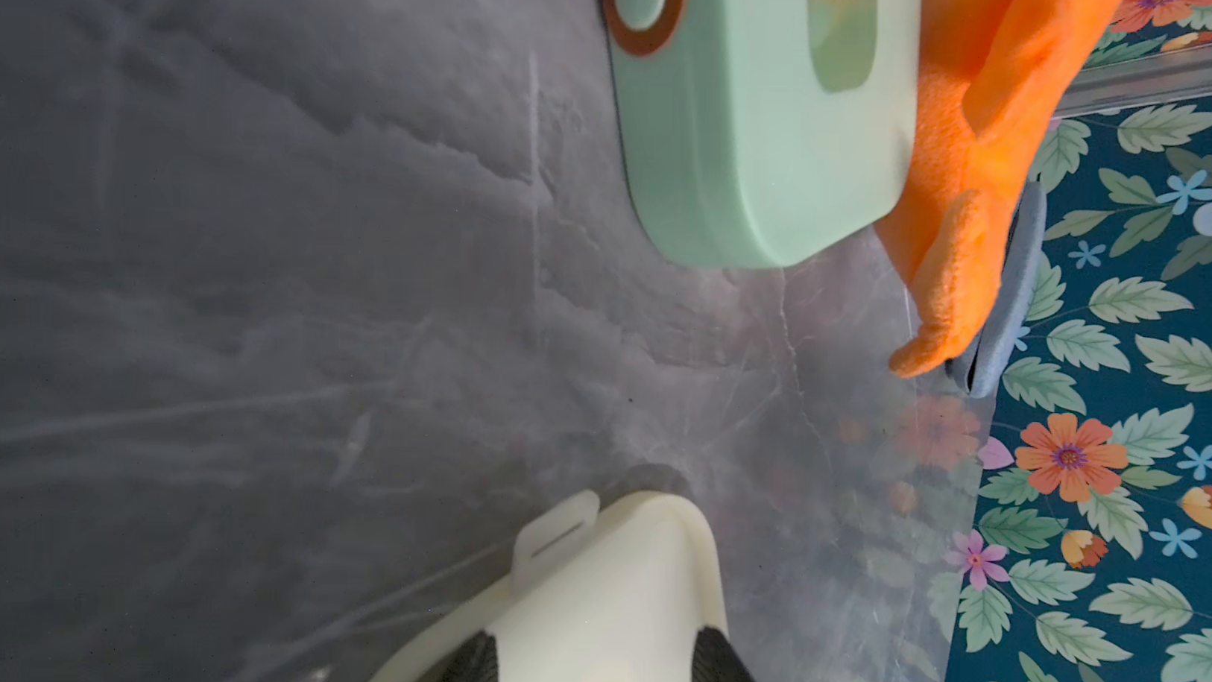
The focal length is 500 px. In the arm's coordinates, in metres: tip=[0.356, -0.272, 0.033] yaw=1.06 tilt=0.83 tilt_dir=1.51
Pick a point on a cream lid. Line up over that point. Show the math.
Cream lid: pixel (607, 579)
Where the gripper would land: (548, 613)
Error right in the picture ≈ 0.017 m
Error up in the picture ≈ -0.001 m
Picture right, in the arm's axes = (cos(yaw), sin(yaw)) = (cos(1.06), sin(1.06)) = (0.489, 0.872)
Picture up, in the arm's axes = (-sin(yaw), cos(yaw)) = (-0.872, 0.489)
Move = error right × picture right + error up × picture up = 0.017 × (0.489, 0.872) + (-0.001) × (-0.872, 0.489) = (0.009, 0.014) m
Target = tip + move = (0.356, -0.272) + (0.009, 0.014) = (0.365, -0.258) m
Distance to move = √(0.009² + 0.014²) = 0.017 m
Lined up before the move (within 0.02 m)? 0.017 < 0.02, so yes
